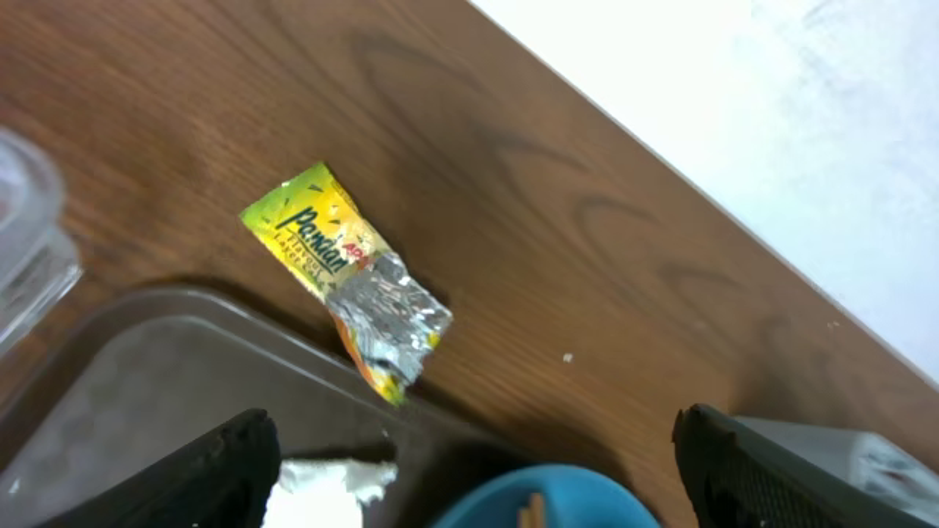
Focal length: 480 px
1. x, y, z in mm of the snack wrapper relative to the camera (x right, y down, z forward)?
(-97, -26, 273)
2. in camera coordinates (x right, y down, z forward), what is the position of the light blue cup? use mm.
(72, 149, 295)
